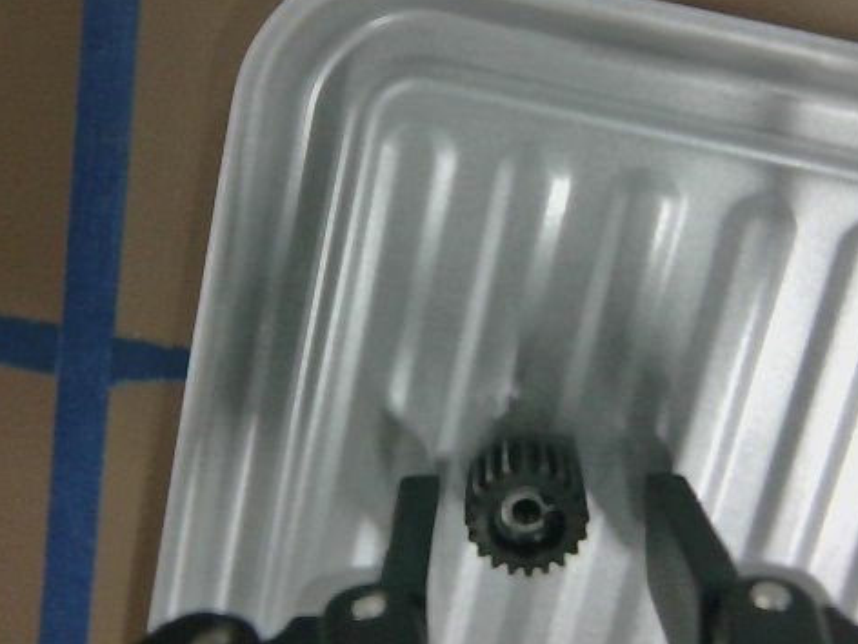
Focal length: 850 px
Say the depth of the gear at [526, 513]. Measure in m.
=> The depth is 0.148 meters.
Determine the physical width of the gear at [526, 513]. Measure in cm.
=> It's about 2.0 centimeters across.
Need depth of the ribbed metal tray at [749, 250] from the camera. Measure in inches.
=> Estimated at 5.8 inches.
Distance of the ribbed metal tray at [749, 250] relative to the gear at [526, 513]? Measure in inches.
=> I'd say 2.4 inches.
